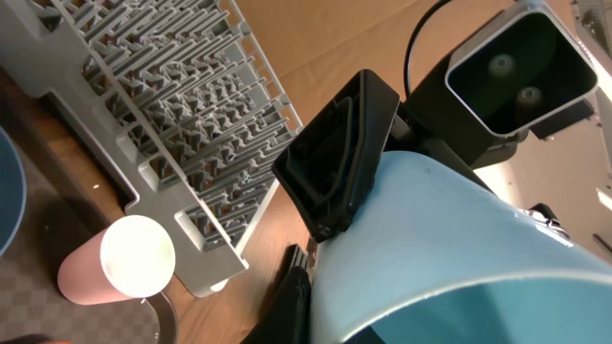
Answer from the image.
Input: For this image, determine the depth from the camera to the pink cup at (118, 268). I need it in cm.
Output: 26.4
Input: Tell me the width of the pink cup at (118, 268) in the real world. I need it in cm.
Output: 6.7
